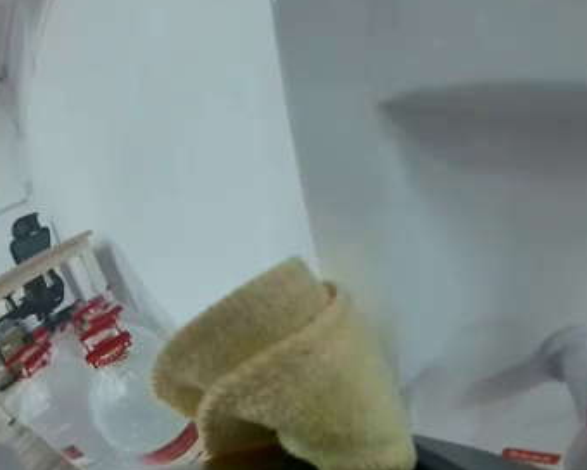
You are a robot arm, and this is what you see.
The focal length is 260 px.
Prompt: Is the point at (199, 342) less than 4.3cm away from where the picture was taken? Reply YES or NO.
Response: NO.

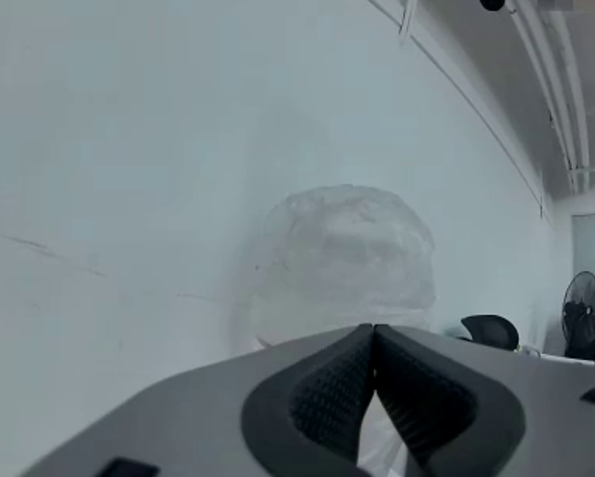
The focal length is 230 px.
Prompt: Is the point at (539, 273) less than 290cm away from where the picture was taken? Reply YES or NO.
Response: YES.

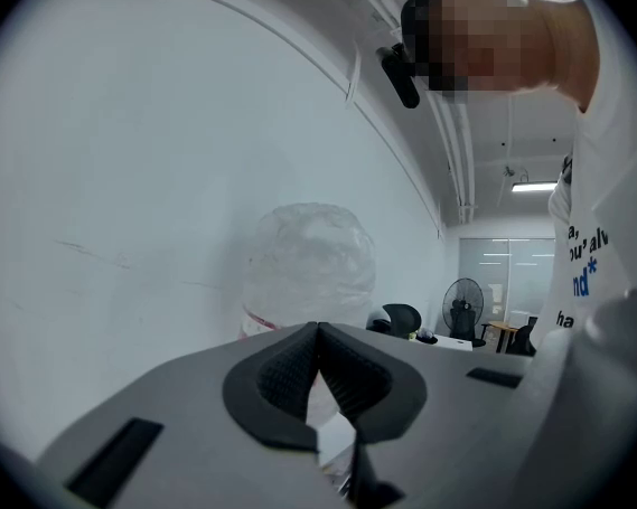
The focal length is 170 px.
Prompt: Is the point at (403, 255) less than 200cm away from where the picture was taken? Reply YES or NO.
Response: YES.

